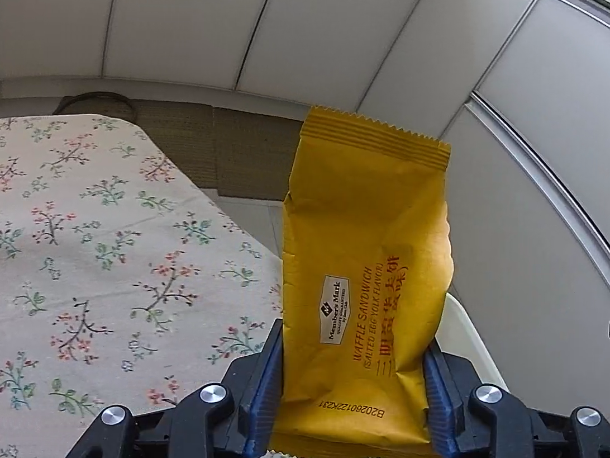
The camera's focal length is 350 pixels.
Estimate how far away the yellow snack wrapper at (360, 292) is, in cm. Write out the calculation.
Actual size ≈ 4.7 cm
Endpoints: (282, 288), (445, 298)
Apparent size = sqrt((445 - 282)^2 + (298 - 288)^2) = 163 px
Distance from the camera = focal length * actual size / apparent size = 350 * 4.7 / 163 = 10.1 cm
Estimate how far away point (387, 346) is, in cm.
9.8
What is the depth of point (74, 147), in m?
0.29
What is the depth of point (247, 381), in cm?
8.0
